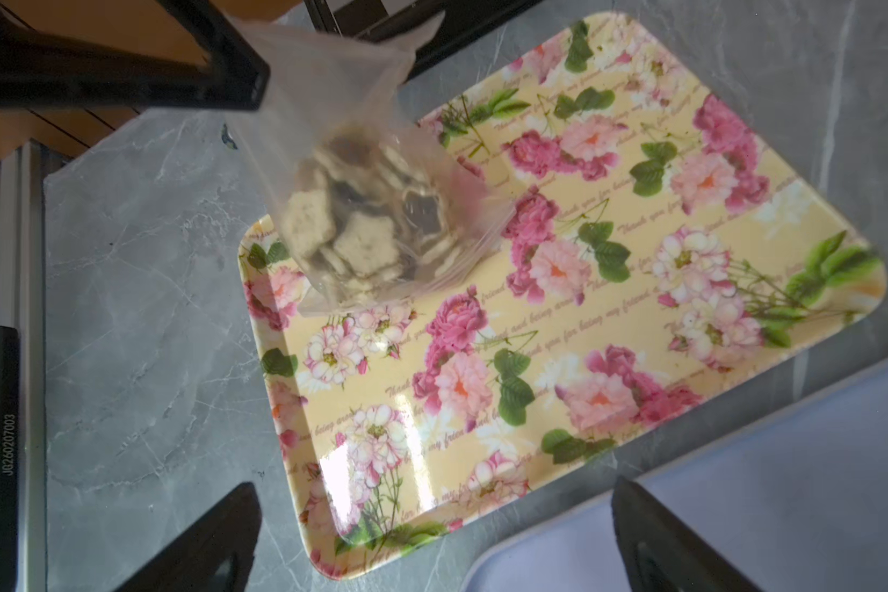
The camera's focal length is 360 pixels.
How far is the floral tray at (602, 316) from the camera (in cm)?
19.0
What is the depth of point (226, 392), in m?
0.239
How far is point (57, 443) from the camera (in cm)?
26.3
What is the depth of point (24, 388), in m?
0.287
